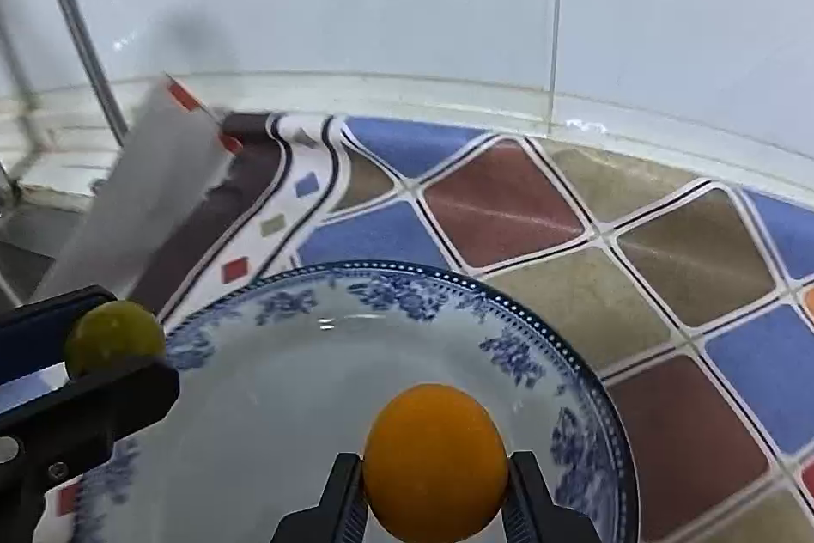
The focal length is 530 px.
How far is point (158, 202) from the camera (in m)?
0.277
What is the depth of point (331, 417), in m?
0.209
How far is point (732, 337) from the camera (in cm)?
22.5
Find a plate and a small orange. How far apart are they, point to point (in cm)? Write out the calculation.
Plate: pixel (290, 368), depth ≈ 22.4 cm
Small orange: pixel (434, 472), depth ≈ 10.4 cm
Offset in the image plane ≈ 6.3 cm
Depth offset = 22.4 - 10.4 = 12.0 cm
Distance = √(offset in the image plane² + depth offset²) = √(6.3² + 12.0²) = 13.6 cm
